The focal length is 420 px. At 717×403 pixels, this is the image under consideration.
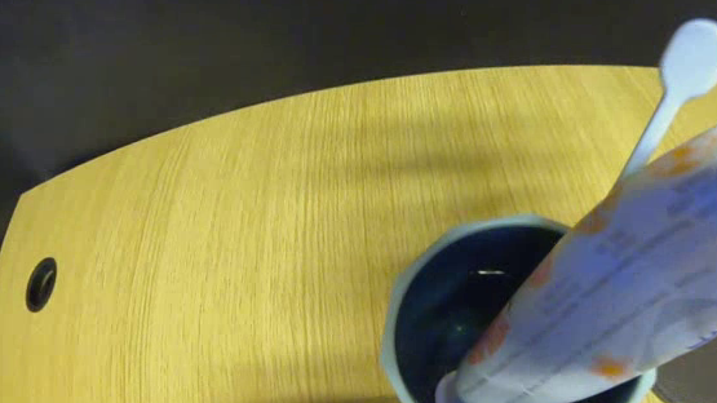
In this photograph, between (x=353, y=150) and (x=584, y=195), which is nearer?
(x=584, y=195)

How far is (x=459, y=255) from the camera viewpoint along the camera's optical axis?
0.14 metres

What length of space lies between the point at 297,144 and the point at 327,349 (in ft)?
0.63

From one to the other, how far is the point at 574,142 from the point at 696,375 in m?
0.21

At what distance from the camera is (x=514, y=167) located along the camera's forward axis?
11.09 inches

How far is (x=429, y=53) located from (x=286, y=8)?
0.410 ft

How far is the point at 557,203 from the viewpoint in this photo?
0.26 m

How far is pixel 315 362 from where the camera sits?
0.23m

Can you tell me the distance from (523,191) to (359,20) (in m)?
0.19

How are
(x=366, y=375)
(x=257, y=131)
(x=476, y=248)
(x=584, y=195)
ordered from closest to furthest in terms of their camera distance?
(x=476, y=248), (x=366, y=375), (x=584, y=195), (x=257, y=131)

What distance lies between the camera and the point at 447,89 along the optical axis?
341 millimetres

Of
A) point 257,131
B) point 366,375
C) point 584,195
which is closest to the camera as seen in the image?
point 366,375

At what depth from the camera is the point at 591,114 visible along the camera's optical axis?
0.961 ft

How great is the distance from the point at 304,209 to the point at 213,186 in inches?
3.88

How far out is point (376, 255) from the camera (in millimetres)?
267

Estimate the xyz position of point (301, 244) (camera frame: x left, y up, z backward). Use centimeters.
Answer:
(4.0, -3.3, -28.7)

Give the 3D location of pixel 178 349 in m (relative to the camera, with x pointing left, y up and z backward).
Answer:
(0.139, -0.109, -0.265)

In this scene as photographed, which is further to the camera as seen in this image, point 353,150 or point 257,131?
point 257,131

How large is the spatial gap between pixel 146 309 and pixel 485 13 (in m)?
0.36

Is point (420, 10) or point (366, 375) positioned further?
point (420, 10)

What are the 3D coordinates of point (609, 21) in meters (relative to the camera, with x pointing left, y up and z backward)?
(-0.182, 0.179, -0.263)

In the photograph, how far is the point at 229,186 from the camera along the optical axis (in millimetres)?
339

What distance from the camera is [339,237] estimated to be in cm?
28.3
